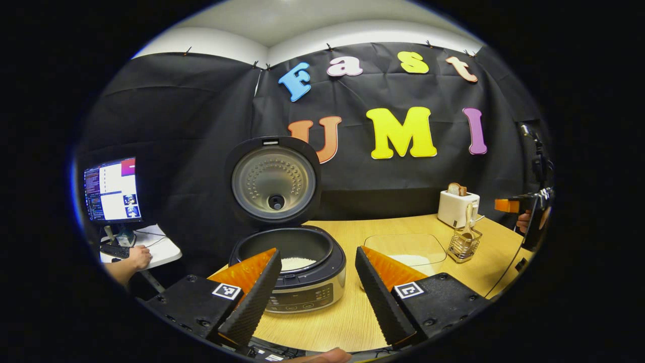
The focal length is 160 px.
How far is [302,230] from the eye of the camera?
1.175 ft

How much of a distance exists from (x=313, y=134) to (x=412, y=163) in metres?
0.54

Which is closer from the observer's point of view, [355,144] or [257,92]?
[355,144]

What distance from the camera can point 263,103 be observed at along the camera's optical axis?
2.954ft

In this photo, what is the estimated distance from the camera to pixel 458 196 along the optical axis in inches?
18.41

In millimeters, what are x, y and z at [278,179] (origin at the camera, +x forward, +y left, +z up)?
(353, 96, 10)

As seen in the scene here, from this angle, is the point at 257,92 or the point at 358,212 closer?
the point at 358,212

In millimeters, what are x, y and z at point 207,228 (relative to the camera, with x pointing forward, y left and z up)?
(710, 650, -292)

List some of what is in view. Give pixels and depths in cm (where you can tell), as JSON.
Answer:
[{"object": "tabletop", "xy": [347, 318]}, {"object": "cooker lid", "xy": [274, 180], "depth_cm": 35.1}, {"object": "rice cooker", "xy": [289, 269]}, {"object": "clear tray", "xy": [406, 249]}]

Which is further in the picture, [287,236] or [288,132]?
[288,132]

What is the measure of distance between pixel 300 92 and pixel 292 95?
0.05 m

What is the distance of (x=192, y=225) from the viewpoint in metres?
0.65

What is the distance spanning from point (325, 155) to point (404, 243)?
23.74 inches

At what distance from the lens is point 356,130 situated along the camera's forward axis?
29.45 inches

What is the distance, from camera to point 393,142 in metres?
0.68

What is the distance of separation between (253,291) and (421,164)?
0.79m

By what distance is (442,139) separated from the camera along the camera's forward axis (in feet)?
1.90

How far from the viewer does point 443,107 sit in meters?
0.54
